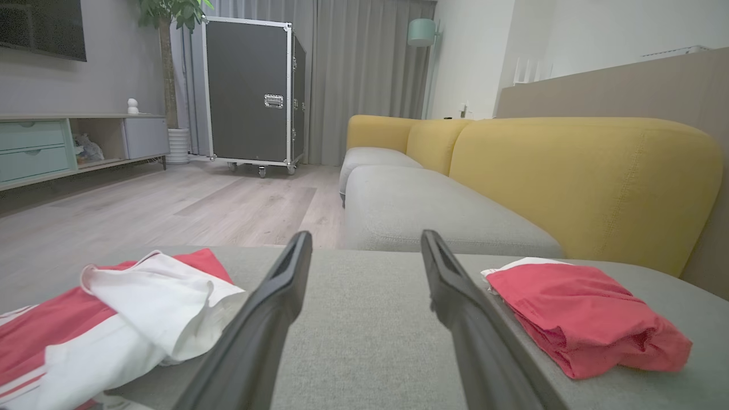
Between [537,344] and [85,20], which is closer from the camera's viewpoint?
[537,344]

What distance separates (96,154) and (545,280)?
2831 mm

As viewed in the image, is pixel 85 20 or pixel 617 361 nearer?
pixel 617 361

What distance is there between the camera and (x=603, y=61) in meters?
1.373

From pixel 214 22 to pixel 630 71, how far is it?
8.878ft

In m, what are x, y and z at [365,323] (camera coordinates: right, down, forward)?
(0.001, 0.127, 0.293)

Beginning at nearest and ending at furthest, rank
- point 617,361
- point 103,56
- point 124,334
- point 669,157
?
point 124,334
point 617,361
point 669,157
point 103,56

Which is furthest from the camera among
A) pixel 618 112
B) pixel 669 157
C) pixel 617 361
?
pixel 618 112

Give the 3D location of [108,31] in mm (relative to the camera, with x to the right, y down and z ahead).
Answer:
(-2116, -1438, 2241)

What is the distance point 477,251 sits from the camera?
0.689 metres

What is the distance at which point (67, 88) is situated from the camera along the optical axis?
192.6cm

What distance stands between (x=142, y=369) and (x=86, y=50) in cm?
300.1

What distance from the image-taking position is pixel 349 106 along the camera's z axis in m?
3.616

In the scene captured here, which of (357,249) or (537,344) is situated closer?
(537,344)

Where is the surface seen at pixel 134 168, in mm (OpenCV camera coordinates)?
(-2122, -335, 2537)

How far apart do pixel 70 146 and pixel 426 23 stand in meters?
3.177

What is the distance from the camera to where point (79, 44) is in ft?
6.230

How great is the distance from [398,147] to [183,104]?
2571 millimetres

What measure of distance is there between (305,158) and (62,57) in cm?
233.4

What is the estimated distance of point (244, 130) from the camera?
99.15 inches

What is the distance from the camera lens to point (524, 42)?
1.761 m

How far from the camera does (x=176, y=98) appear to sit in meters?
3.095

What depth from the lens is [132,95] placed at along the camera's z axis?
2571mm
